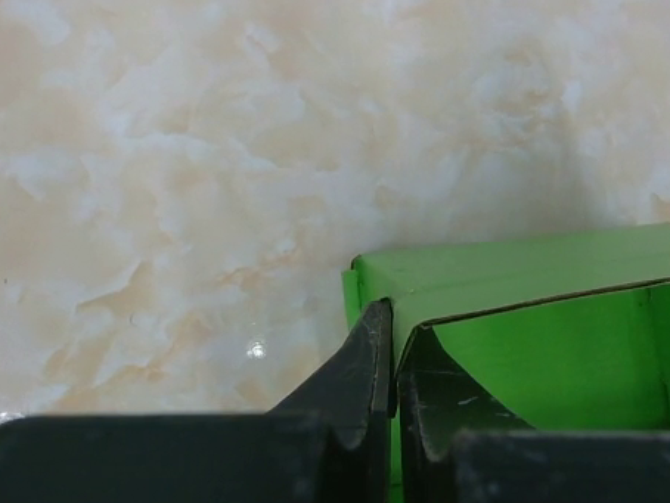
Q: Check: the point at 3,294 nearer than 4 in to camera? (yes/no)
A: No.
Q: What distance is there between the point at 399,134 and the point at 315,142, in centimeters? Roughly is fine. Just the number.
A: 3
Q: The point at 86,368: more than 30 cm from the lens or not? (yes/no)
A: No.
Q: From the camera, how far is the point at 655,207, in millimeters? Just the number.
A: 231
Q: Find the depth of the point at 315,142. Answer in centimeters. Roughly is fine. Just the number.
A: 22
